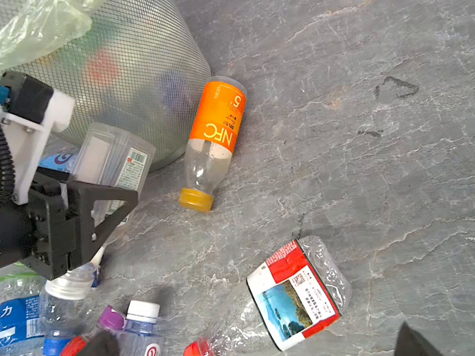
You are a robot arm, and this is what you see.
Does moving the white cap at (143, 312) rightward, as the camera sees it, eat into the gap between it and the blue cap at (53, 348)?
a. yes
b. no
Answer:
b
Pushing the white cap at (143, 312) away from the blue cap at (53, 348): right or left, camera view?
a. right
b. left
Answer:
a
